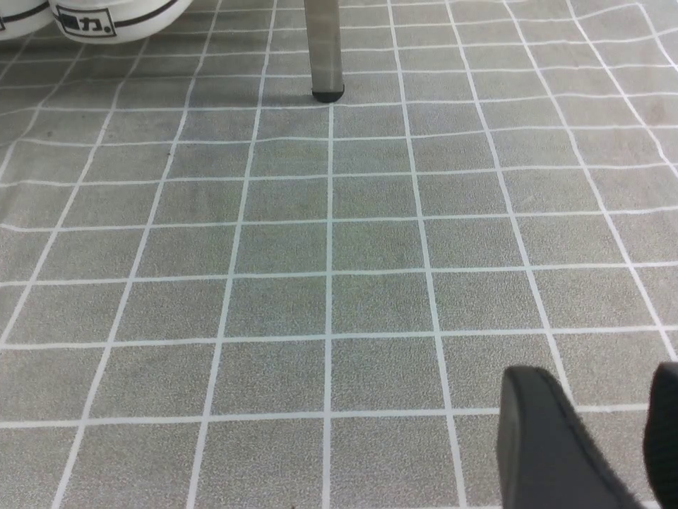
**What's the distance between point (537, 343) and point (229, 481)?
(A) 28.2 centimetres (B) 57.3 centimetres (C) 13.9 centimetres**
(C) 13.9 centimetres

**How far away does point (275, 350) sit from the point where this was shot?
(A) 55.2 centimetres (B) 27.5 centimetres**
(B) 27.5 centimetres

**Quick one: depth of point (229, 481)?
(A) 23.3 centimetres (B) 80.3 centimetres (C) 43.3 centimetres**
(A) 23.3 centimetres

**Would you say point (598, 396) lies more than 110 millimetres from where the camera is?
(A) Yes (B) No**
(A) Yes

